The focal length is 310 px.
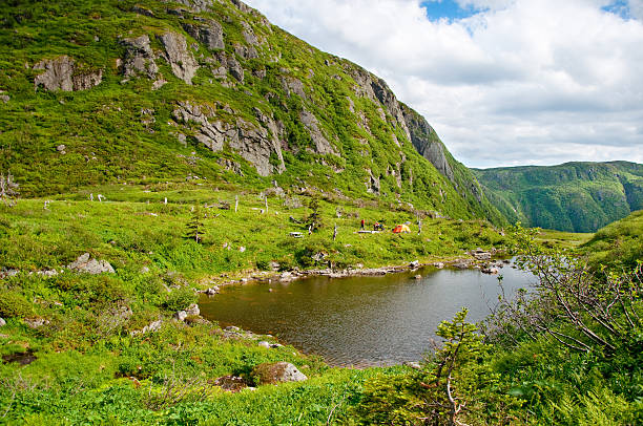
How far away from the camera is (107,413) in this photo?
8195 mm

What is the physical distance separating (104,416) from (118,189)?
69128mm

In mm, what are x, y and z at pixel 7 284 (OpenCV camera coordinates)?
(-17864, 4099, 17391)

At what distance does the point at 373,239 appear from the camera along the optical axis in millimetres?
61781

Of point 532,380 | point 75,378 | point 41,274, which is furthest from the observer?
point 41,274

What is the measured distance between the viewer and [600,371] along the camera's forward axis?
6.61m

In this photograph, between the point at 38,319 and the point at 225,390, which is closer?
the point at 225,390

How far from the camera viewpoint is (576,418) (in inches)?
217

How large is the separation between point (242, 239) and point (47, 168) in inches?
2160

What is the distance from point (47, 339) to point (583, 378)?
68.8 feet

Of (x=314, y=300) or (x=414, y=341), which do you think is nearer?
(x=414, y=341)

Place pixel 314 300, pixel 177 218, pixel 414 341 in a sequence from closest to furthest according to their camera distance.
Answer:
pixel 414 341, pixel 314 300, pixel 177 218

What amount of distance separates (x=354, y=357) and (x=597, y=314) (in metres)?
17.0

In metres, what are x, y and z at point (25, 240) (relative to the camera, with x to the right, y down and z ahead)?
(-21.39, 2.01, 22.08)

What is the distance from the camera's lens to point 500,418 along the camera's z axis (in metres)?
5.59

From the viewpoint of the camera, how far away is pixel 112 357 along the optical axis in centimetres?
1516

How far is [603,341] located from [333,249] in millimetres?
46637

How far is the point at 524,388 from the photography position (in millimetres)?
6609

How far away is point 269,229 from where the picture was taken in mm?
54406

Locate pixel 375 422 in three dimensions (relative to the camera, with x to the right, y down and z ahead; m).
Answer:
(1.15, 4.44, 6.47)

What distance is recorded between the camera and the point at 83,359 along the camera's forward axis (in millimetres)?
14312

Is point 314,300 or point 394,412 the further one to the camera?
point 314,300

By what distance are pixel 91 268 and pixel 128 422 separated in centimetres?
1904
